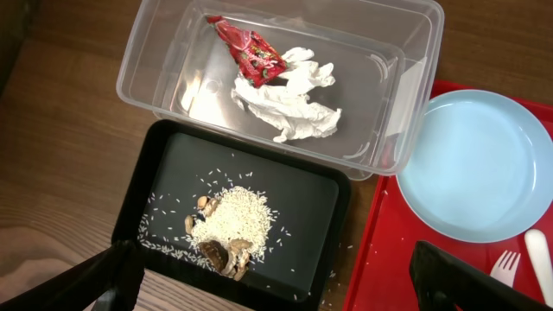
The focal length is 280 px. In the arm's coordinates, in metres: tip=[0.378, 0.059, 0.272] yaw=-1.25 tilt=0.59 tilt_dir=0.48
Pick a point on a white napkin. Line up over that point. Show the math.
White napkin: at (306, 120)
Going straight down, the gripper lands at: (298, 209)
Error right in the picture ≈ 0.012 m
Error up in the picture ≈ 0.111 m
Picture right, in the arm's axes = (cos(yaw), sin(yaw)) = (cos(-1.25), sin(-1.25)) = (0.315, -0.949)
Picture up, in the arm's axes = (-sin(yaw), cos(yaw)) = (0.949, 0.315)
Move = error right × picture right + error up × picture up = 0.012 × (0.315, -0.949) + 0.111 × (0.949, 0.315) = (0.109, 0.024) m
Goal = tip + move = (0.378, 0.059) + (0.109, 0.024) = (0.487, 0.083) m
Distance to move = √(0.109² + 0.024²) = 0.112 m
Lined up already (within 0.02 m)? 0.112 ≥ 0.02, so no
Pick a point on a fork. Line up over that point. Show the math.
Fork: at (504, 270)
Going straight down, the gripper lands at: (298, 209)
Error right in the picture ≈ 0.246 m
Error up in the picture ≈ -0.070 m
Picture right, in the arm's axes = (cos(yaw), sin(yaw)) = (cos(-1.25), sin(-1.25)) = (0.315, -0.949)
Picture up, in the arm's axes = (-sin(yaw), cos(yaw)) = (0.949, 0.315)
Move = error right × picture right + error up × picture up = 0.246 × (0.315, -0.949) + (-0.070) × (0.949, 0.315) = (0.011, -0.256) m
Goal = tip + move = (0.378, 0.059) + (0.011, -0.256) = (0.389, -0.197) m
Distance to move = √(0.011² + (-0.256)²) = 0.256 m
Lined up already (within 0.02 m)? 0.256 ≥ 0.02, so no
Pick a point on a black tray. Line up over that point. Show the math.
Black tray: at (185, 152)
Going straight down, the gripper lands at: (298, 209)
Error right in the picture ≈ -0.157 m
Error up in the picture ≈ 0.076 m
Picture right, in the arm's axes = (cos(yaw), sin(yaw)) = (cos(-1.25), sin(-1.25)) = (0.315, -0.949)
Picture up, in the arm's axes = (-sin(yaw), cos(yaw)) = (0.949, 0.315)
Move = error right × picture right + error up × picture up = -0.157 × (0.315, -0.949) + 0.076 × (0.949, 0.315) = (0.023, 0.173) m
Goal = tip + move = (0.378, 0.059) + (0.023, 0.173) = (0.401, 0.232) m
Distance to move = √(0.023² + 0.173²) = 0.175 m
Lined up already (within 0.02 m)? 0.175 ≥ 0.02, so no
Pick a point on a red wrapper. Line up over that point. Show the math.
Red wrapper: at (262, 64)
Going straight down, the gripper lands at: (298, 209)
Error right in the picture ≈ -0.045 m
Error up in the picture ≈ 0.186 m
Picture right, in the arm's axes = (cos(yaw), sin(yaw)) = (cos(-1.25), sin(-1.25)) = (0.315, -0.949)
Picture up, in the arm's axes = (-sin(yaw), cos(yaw)) = (0.949, 0.315)
Move = error right × picture right + error up × picture up = -0.045 × (0.315, -0.949) + 0.186 × (0.949, 0.315) = (0.162, 0.101) m
Goal = tip + move = (0.378, 0.059) + (0.162, 0.101) = (0.540, 0.160) m
Distance to move = √(0.162² + 0.101²) = 0.191 m
Lined up already (within 0.02 m)? 0.191 ≥ 0.02, so no
